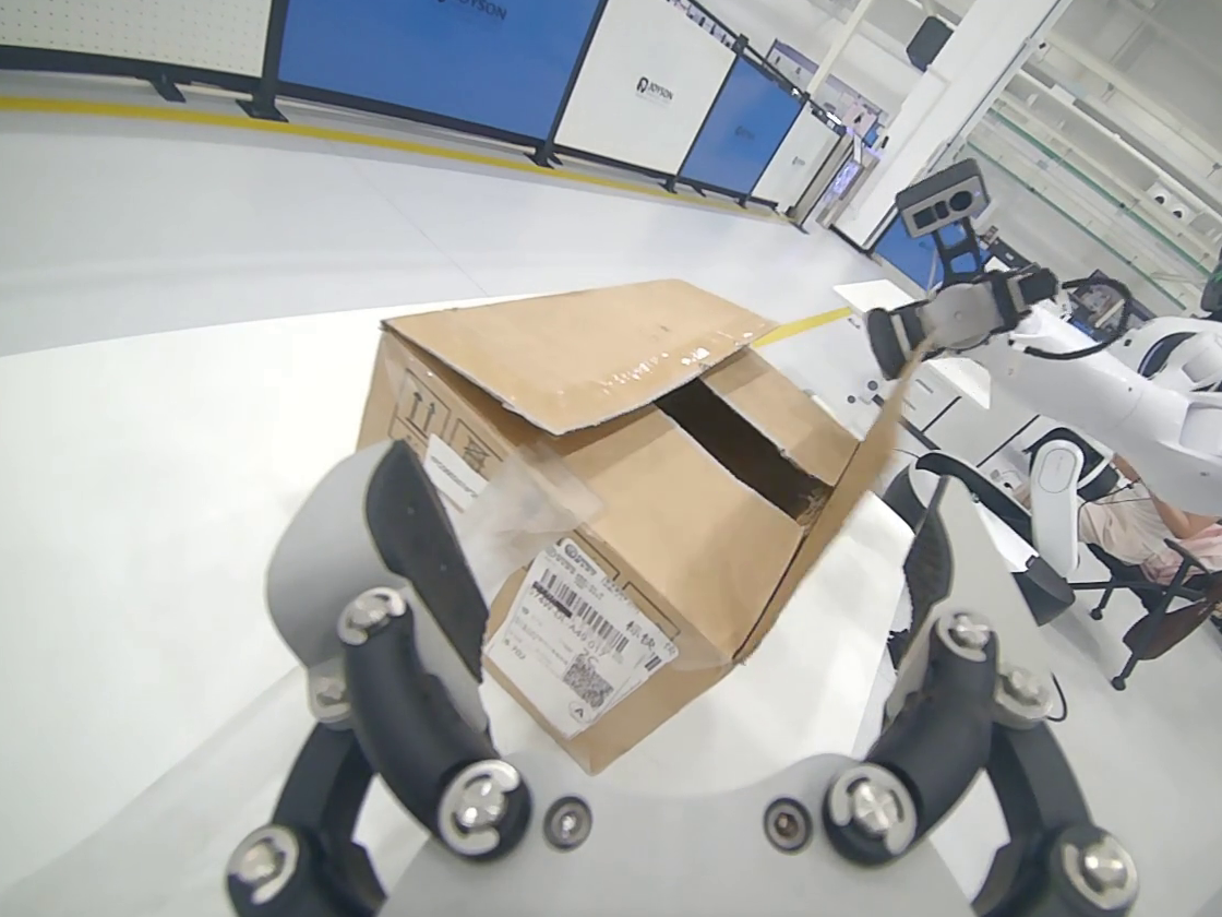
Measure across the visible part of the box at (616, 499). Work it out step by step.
True span ≈ 23.9 cm
Edges: (384, 324), (775, 619)
Apparent span = √((775 − 384)² + (619 − 324)²) = 490 px
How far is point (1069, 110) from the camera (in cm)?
526.5
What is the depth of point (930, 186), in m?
0.417
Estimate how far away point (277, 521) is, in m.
0.319
